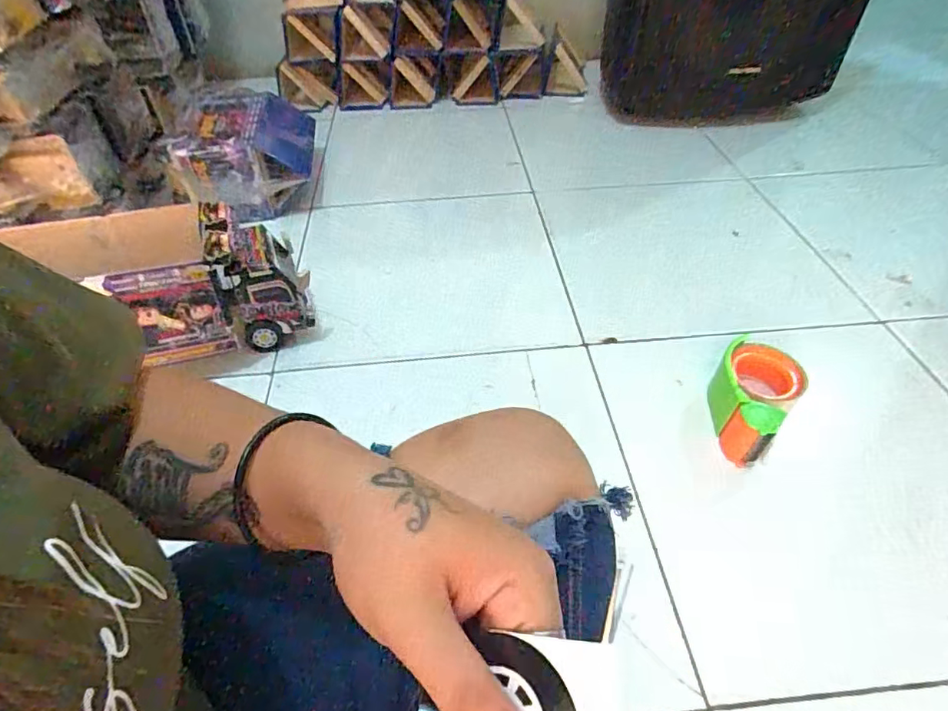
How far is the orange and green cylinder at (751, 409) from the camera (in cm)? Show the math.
Edge pixels: (790, 355), (724, 457)
Real span ≈ 13.4 cm
Apparent span = √((790 - 724)² + (457 - 355)²) = 121 px
Focal length ≈ 530 px
Depth = focal length × real span / apparent span = 530 × 13.4 / 121 = 58.7 cm
